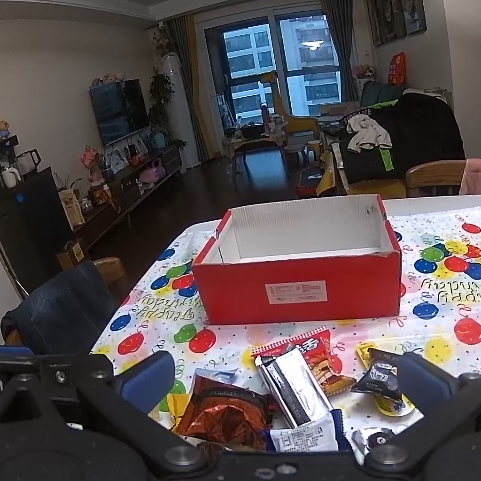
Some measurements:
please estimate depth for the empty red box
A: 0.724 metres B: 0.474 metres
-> B
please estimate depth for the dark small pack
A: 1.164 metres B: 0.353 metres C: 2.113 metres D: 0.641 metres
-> B
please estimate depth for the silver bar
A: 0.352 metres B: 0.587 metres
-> A
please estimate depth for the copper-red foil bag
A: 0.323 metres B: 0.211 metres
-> A
